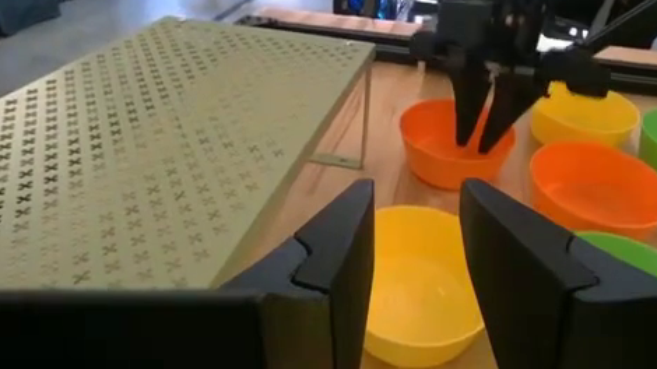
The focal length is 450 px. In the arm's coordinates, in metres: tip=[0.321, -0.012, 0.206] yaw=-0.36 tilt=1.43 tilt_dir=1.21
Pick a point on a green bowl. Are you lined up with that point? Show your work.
Green bowl: at (632, 246)
Spot straight below the gripper: below the image
Error right in the image ≈ 0.179 m
Error up in the image ≈ 0.163 m
Image right, in the arm's axes = (cos(yaw), sin(yaw)) = (cos(-0.36), sin(-0.36)) = (0.936, -0.352)
Image up, in the arm's axes = (-sin(yaw), cos(yaw)) = (0.352, 0.936)
Move = error right × image right + error up × image up = 0.179 × (0.936, -0.352) + 0.163 × (0.352, 0.936) = (0.225, 0.090) m
Target = tip + move = (0.321, -0.012) + (0.225, 0.090) = (0.546, 0.078) m
Distance to move = √(0.225² + 0.090²) = 0.242 m
Lined up (within 0.02 m)? 0.242 ≥ 0.02, so no
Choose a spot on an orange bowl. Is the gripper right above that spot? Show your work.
Orange bowl: at (442, 162)
Spot straight below the gripper: below the image
Error right in the image ≈ 0.050 m
Error up in the image ≈ 0.269 m
Image right, in the arm's axes = (cos(yaw), sin(yaw)) = (cos(-0.36), sin(-0.36)) = (0.936, -0.352)
Image up, in the arm's axes = (-sin(yaw), cos(yaw)) = (0.352, 0.936)
Move = error right × image right + error up × image up = 0.050 × (0.936, -0.352) + 0.269 × (0.352, 0.936) = (0.141, 0.234) m
Target = tip + move = (0.321, -0.012) + (0.141, 0.234) = (0.462, 0.222) m
Distance to move = √(0.141² + 0.234²) = 0.273 m
Lined up (within 0.02 m)? 0.273 ≥ 0.02, so no
